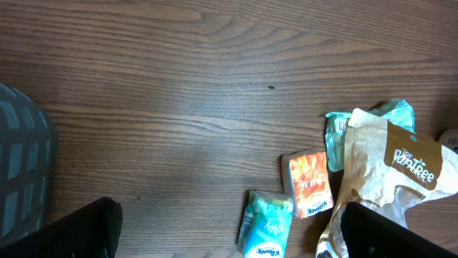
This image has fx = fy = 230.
If something struck the big brown snack bag seen at (401, 173) on its left as seen in the photo, would the big brown snack bag seen at (401, 173) move toward the edge or the middle of the frame?
the edge

Of two statements, 'the big brown snack bag seen at (401, 173) is left of the centre' and 'the big brown snack bag seen at (401, 173) is right of the centre', which is false, the second or the first?
the first

